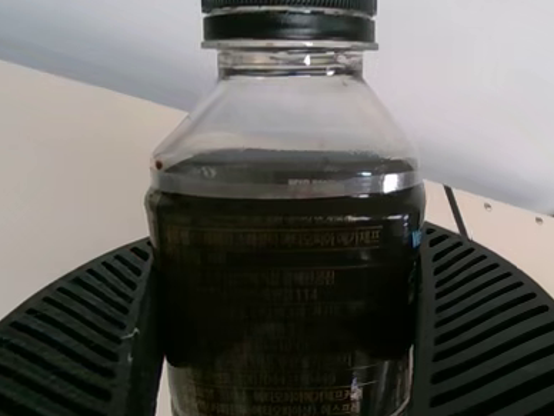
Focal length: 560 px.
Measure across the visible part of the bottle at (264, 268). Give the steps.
True span ≈ 5.1 cm
Edge pixels: (156, 268), (416, 268)
Span in pixels = 416 − 156 = 260 px
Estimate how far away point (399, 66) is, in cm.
70.4
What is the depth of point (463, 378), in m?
0.086
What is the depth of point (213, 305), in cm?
10.3
